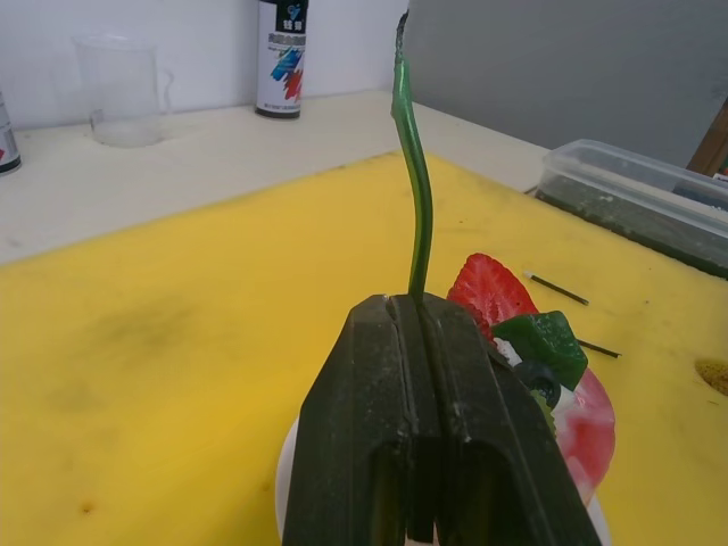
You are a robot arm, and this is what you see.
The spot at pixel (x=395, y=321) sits 8 cm from the camera.
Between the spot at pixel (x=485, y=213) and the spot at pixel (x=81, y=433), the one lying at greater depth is the spot at pixel (x=485, y=213).
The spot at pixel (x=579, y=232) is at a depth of 42 cm.
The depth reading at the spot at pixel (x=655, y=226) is 39 cm.
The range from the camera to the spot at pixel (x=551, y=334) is 13 cm.
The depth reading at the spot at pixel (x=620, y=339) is 29 cm.
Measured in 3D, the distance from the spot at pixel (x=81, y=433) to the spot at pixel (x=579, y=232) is 41 cm.
